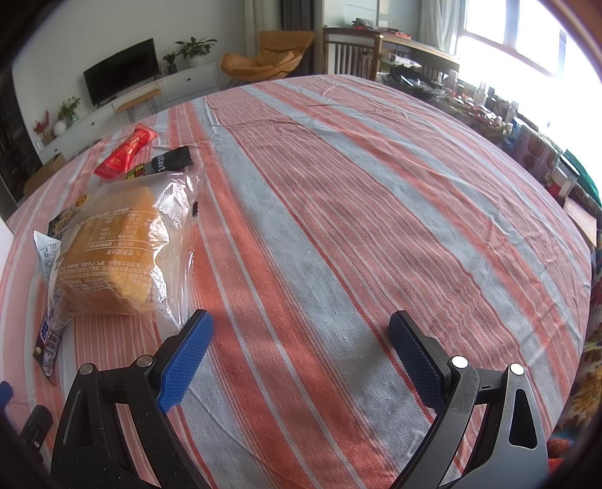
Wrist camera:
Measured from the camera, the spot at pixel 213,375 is 99 mm away.
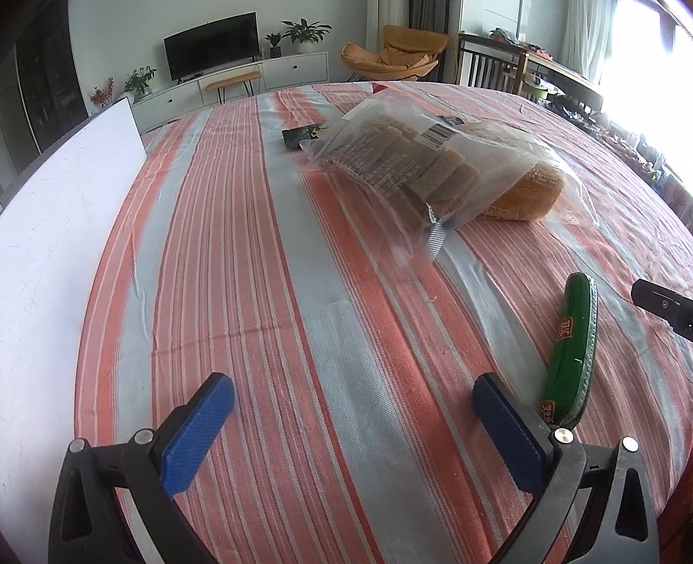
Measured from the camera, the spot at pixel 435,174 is 131 mm away.
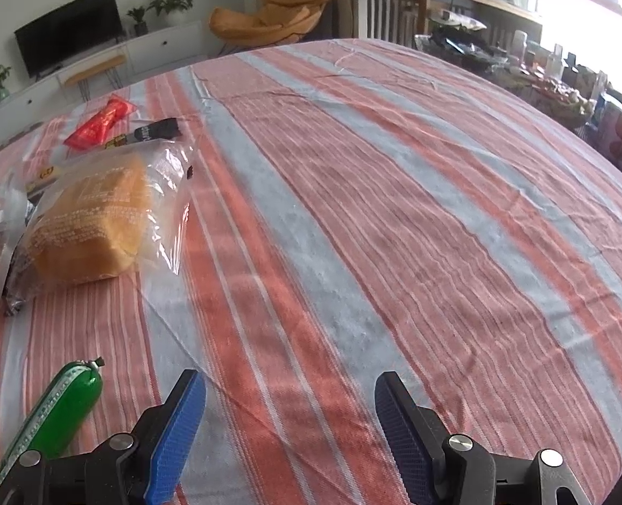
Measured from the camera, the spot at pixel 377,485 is 100 mm away.
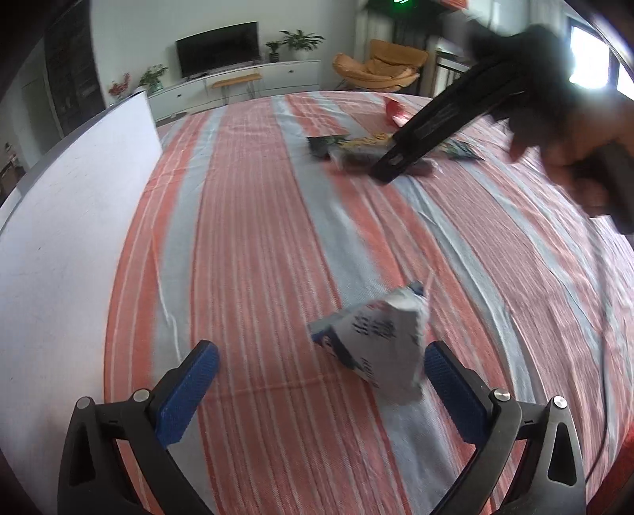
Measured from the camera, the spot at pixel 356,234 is 159 mm away.
